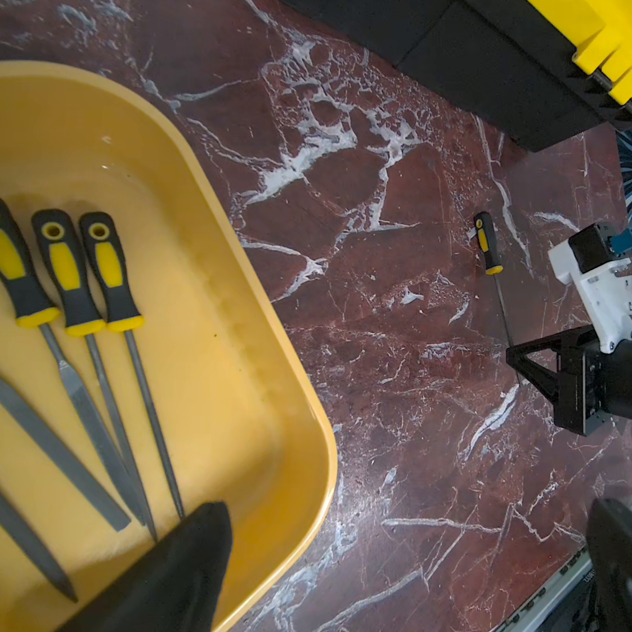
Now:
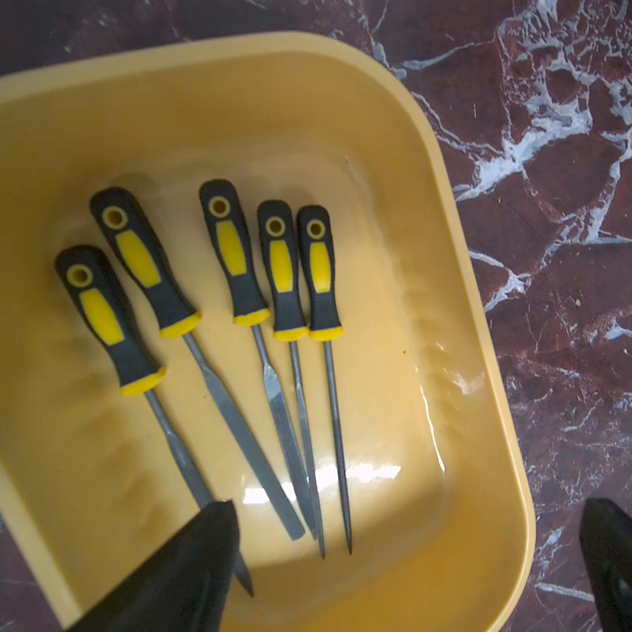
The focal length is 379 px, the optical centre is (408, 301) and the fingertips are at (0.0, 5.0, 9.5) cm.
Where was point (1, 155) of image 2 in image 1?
out of view
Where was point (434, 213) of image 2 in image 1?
[204, 209]
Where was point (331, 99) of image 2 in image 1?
[92, 117]
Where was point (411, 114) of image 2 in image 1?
[160, 123]
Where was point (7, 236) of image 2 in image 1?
out of view
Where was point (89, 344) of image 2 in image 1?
out of view
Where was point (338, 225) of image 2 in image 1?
[125, 228]
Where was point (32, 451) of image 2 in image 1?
out of view
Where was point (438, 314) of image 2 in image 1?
[231, 295]
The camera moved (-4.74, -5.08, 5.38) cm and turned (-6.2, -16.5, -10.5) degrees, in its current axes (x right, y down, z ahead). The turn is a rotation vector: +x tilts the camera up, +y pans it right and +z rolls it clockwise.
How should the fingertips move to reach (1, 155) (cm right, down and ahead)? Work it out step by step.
Same point in image 1: out of view, so can't triangulate
Depth ≈ 11.5 cm
Right of the camera ≈ -12.4 cm
Down from the camera ≈ -4.2 cm
Offset = (right, down, depth) - fingertips = (-12.4, -4.2, 11.5) - (0.0, 5.0, 9.5) = (-12.4, -9.2, 2.0) cm
If I closed now, would that point be between the fingertips? no
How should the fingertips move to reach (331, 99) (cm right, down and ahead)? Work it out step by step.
Same point in image 1: (92, 117)
Lens distortion: small
Without the rotation = (92, 117) rotated by (6.2, 16.5, 10.5) degrees = (267, 58)
Shift in x = 267 - 331 = -64 px
Pixels from centre = 267 - 408 = -141 px
Depth = (focal length × move right - pixels from centre × move ahead) / shift = (379 × (-4.74) - (-141) × 5.38) / (-64) = (-1796.46 - (-758.58)) / (-64) = -1037.88 / (-64) = 16.2 cm
Right of the camera ≈ -3.3 cm
Down from the camera ≈ -8.1 cm
Offset = (right, down, depth) - fingertips = (-3.3, -8.1, 16.2) - (0.0, 5.0, 9.5) = (-3.3, -13.1, 6.7) cm
If I closed now, would that point be between the fingertips? no
